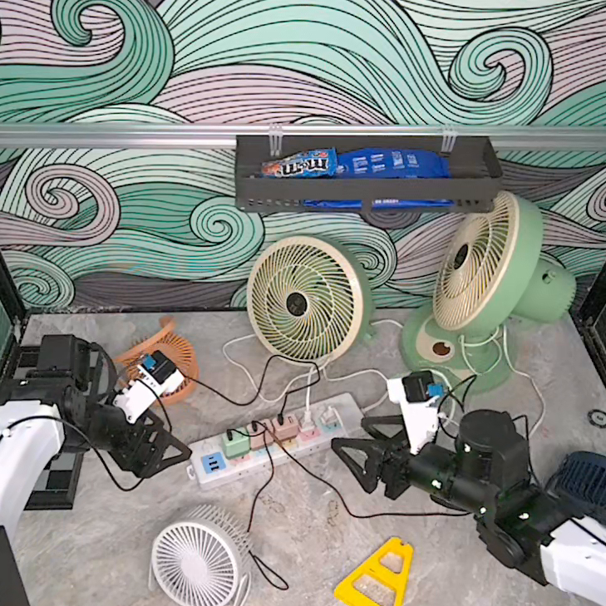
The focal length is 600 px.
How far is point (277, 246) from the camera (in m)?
1.074
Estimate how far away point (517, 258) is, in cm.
86.5
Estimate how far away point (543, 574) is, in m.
0.595
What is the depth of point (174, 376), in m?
0.780
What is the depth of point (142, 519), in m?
0.945
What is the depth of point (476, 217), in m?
0.978
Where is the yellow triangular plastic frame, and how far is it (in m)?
(373, 590), 0.870 m
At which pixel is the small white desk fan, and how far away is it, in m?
(197, 559), 0.799 m
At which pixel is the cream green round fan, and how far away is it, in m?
(310, 299), 1.052 m
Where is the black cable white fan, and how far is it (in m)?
(200, 562), 0.797 m
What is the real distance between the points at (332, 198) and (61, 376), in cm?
47.5
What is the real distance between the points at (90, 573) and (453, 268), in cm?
73.5
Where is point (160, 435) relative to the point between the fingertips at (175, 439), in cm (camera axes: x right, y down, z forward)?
-0.5, -1.7, -8.9
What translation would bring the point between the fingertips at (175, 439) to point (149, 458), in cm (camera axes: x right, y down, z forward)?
-1.8, 1.1, -9.5
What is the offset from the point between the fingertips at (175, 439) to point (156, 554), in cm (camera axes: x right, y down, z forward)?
-2.0, 15.1, -3.6
